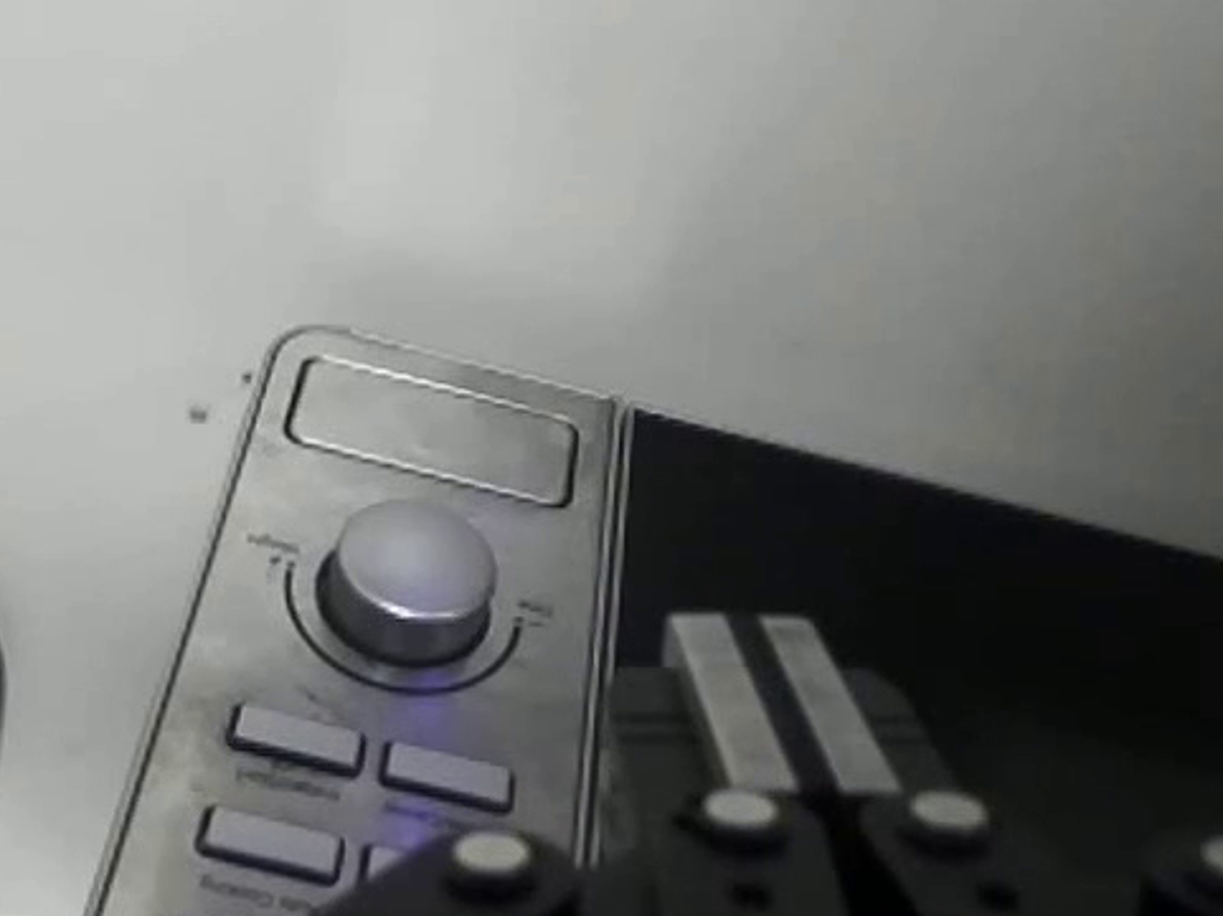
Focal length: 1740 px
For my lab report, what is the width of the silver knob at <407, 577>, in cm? 3.2cm
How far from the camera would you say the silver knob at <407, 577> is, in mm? 316mm
